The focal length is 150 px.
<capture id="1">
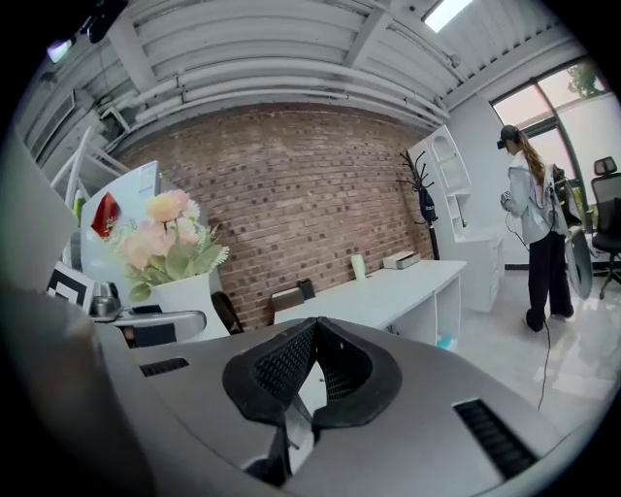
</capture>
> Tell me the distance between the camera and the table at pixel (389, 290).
0.78 m
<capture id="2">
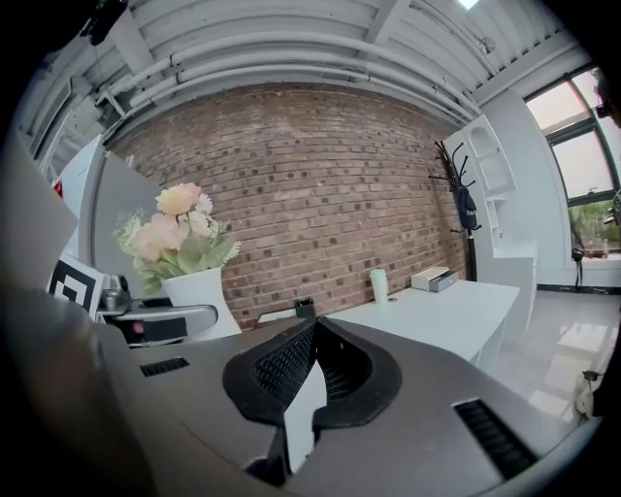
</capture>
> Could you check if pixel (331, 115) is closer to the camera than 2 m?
yes
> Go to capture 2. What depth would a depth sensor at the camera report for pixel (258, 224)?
0.75 m
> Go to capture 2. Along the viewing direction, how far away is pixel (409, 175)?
0.96 m
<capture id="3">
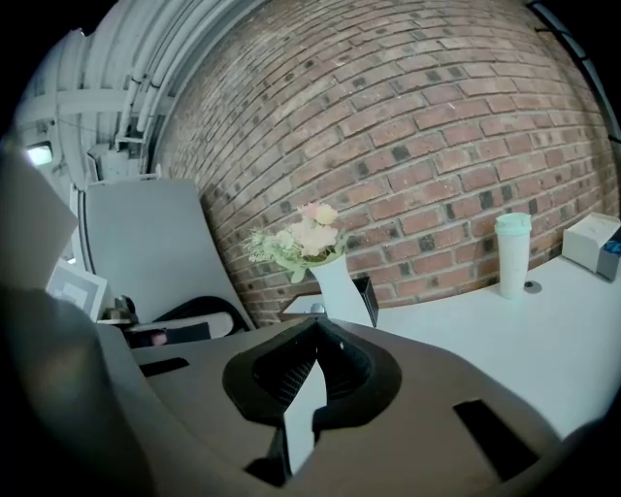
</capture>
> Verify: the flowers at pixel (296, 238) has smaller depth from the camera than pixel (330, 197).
yes
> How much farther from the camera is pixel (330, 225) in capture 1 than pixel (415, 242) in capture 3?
0.80 m
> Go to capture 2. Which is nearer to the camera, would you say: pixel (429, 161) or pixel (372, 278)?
pixel (372, 278)
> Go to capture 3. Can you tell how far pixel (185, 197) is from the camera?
0.51 m
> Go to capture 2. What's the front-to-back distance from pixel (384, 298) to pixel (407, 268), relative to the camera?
0.15 m
